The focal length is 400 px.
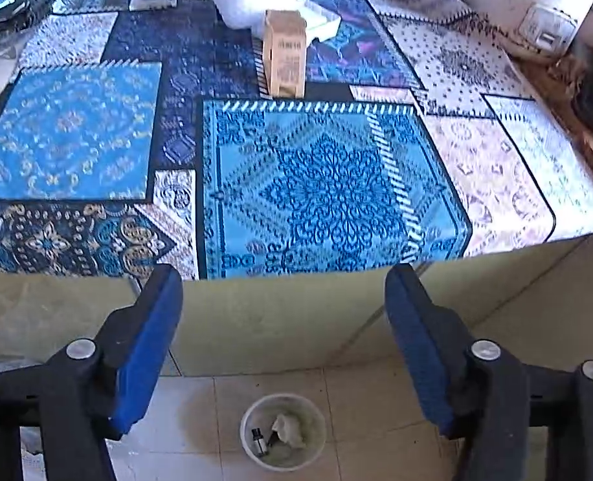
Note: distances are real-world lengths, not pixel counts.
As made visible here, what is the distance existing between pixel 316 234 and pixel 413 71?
31.4 centimetres

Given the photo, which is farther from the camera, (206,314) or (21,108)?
(206,314)

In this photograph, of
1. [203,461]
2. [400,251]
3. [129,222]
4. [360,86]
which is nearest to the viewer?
[129,222]

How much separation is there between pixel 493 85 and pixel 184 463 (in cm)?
101.6

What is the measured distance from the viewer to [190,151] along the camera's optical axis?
36.0 centimetres

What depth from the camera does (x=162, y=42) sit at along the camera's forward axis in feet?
1.45

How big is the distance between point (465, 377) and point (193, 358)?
29.02 inches

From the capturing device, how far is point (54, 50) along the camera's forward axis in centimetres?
40.6

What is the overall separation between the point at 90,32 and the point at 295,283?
0.43 m

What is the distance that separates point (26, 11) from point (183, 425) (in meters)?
0.91

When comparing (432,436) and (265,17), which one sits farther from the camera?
(432,436)

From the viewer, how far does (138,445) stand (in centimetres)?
83.1

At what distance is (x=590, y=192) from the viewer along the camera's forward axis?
1.441ft

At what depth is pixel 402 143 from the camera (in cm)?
41.4

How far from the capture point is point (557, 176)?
1.447ft

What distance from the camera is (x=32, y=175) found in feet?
1.02

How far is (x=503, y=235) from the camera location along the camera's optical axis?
38.6cm

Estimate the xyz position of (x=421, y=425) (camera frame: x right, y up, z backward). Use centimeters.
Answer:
(33.7, -51.8, -97.1)

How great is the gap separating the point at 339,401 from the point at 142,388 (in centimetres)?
98.7

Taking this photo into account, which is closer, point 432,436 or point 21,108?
point 21,108

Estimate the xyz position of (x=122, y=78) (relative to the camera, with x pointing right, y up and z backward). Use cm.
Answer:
(-20.0, 17.9, -39.7)

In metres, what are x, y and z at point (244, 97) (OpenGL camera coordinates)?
(-0.057, 0.154, -0.411)

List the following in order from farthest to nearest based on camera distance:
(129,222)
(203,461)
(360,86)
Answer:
(203,461)
(360,86)
(129,222)
